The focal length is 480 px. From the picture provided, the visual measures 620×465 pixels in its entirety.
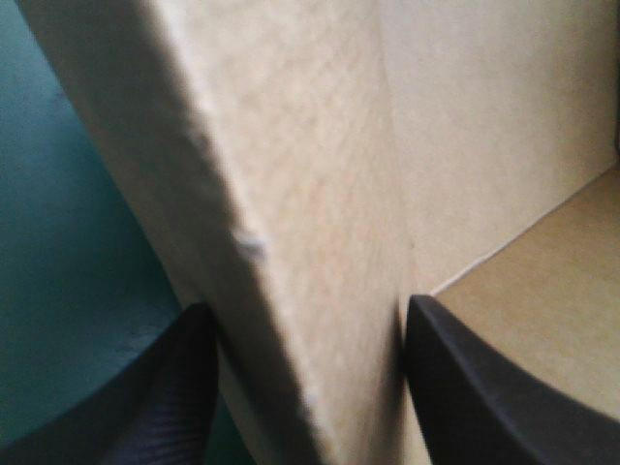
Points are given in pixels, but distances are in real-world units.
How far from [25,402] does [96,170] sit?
0.335 feet

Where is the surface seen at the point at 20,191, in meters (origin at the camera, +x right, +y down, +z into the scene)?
(-0.118, -0.007, 0.201)

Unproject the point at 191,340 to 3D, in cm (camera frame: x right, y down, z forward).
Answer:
(-2.3, 2.6, 9.6)

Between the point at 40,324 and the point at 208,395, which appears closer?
the point at 208,395

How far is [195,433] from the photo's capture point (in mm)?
97

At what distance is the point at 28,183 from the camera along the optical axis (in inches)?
7.94

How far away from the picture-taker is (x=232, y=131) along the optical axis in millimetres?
64

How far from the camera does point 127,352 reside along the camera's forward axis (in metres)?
0.22

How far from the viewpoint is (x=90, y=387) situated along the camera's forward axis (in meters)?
0.21

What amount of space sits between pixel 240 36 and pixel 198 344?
0.206 feet

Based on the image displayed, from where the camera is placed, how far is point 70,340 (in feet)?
0.69

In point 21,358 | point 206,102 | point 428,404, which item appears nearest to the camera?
point 206,102

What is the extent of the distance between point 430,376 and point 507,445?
1.39 inches

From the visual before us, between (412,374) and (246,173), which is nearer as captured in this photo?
(246,173)

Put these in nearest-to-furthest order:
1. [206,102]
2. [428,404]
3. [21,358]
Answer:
1. [206,102]
2. [428,404]
3. [21,358]

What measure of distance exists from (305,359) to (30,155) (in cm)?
17.5

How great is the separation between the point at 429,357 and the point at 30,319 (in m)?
0.18

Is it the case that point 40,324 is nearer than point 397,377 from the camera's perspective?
No

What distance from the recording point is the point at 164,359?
0.09 metres

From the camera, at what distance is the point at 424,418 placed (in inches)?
4.13

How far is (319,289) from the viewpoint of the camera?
3.31 inches

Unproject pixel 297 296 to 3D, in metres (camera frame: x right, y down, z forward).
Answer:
(-0.001, 0.014, 0.077)

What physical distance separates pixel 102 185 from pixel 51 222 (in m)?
0.03
